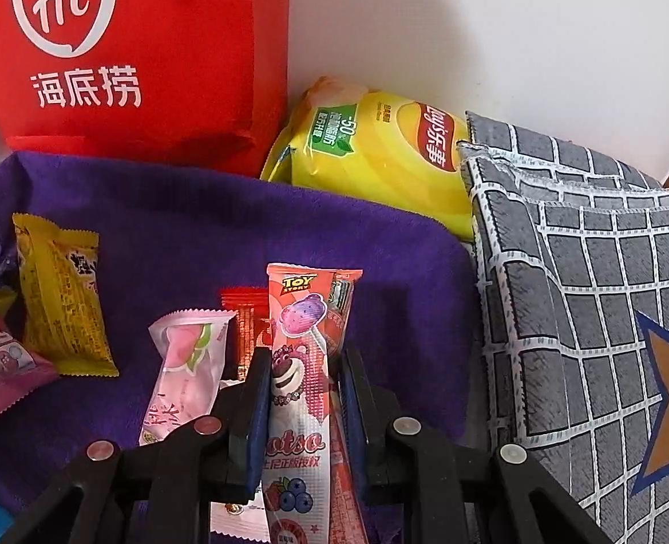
Prompt: Point (508, 152) — depth?
Response: 0.212 meters

Prompt: Is the distance from the camera to point (561, 410) smaller than the distance from the camera to point (489, 221)? Write 1 for yes and 0 for no.
Response: 1

Prompt: What's the distance to point (485, 339) from the camera position?
Response: 0.187 meters

